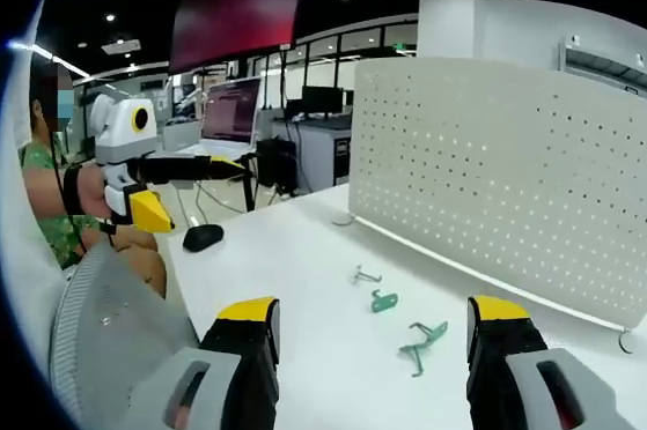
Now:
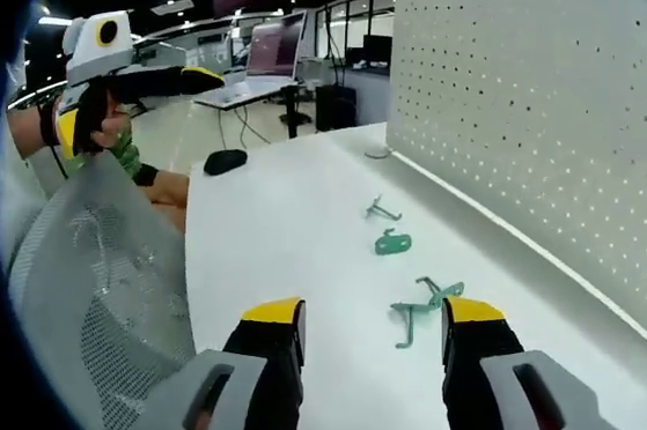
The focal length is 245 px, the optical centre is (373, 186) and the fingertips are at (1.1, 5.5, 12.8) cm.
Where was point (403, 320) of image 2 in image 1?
[410, 357]
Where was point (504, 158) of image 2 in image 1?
[459, 218]
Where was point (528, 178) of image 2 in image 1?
[481, 231]
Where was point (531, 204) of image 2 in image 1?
[485, 250]
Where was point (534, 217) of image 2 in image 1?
[489, 260]
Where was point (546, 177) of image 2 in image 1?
[496, 228]
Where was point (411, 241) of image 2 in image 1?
[397, 297]
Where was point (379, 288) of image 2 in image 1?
[383, 338]
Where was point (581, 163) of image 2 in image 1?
[523, 215]
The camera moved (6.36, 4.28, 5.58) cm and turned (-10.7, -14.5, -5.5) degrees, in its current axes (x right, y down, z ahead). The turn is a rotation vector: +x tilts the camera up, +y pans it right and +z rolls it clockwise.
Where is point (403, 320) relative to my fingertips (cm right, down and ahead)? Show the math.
Match in image 1: (410, 357)
Lens distortion: significant, but it mostly cancels in the depth
With the camera's turn undone = (410, 357) rotated by (10.7, 14.5, 5.5) degrees = (455, 309)
Parallax in x = 455 - 403 = 52 px
Pixels from centre = 455 - 373 = 82 px
Depth = (focal length · move right - pixels from centre · move ahead) / parallax = (245 · 6.36 - 82 · 5.58) / 52 = (1558.2 - 457.56) / 52 = 1100.64 / 52 = 21.2 cm
Right of the camera ≈ 2.9 cm
Down from the camera ≈ 13.1 cm
Offset = (right, down, depth) - fingertips = (2.9, 13.1, 21.2) - (1.1, 5.5, 12.8) = (1.8, 7.6, 8.4) cm
Between the fingers? no
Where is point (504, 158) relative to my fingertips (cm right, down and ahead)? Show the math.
Match in image 1: (459, 218)
Lens distortion: too large to triangulate
Depth ≈ 30.9 cm
Right of the camera ≈ 18.4 cm
Down from the camera ≈ -3.9 cm
Offset = (right, down, depth) - fingertips = (18.4, -3.9, 30.9) - (1.1, 5.5, 12.8) = (17.3, -9.4, 18.1) cm
Between the fingers? no
